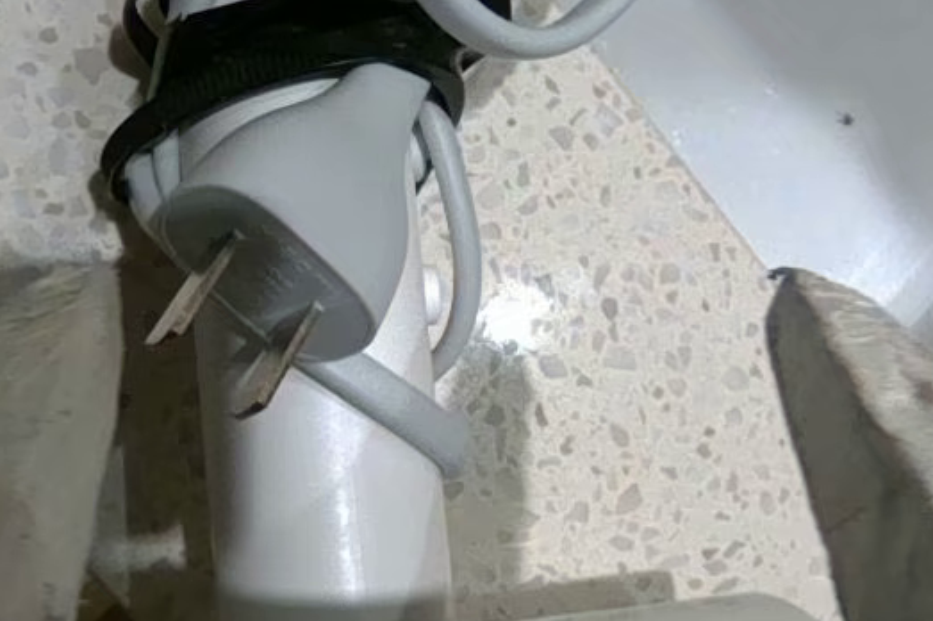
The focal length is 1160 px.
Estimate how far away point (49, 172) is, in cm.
19.8
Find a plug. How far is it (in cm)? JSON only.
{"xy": [282, 213], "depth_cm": 14.4}
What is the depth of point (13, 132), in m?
0.20
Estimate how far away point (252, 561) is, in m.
0.17
